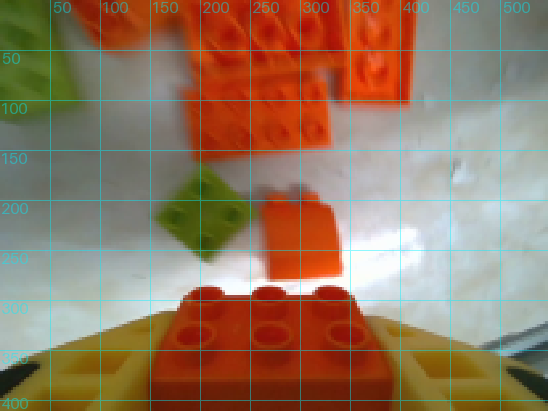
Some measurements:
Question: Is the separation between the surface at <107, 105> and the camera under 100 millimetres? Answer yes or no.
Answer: No.

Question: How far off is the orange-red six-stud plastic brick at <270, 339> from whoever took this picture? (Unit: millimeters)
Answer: 75 millimetres.

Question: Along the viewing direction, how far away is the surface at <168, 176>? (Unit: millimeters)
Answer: 157 millimetres.

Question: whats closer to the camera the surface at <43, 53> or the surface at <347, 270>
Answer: The surface at <43, 53>.

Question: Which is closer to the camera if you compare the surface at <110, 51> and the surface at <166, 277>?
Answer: The surface at <110, 51>.

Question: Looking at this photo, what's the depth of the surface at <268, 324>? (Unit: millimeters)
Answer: 75 millimetres.

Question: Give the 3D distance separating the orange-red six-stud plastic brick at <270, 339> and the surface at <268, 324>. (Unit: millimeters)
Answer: 3 millimetres.

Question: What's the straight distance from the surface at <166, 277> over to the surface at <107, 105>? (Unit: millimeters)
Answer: 84 millimetres.

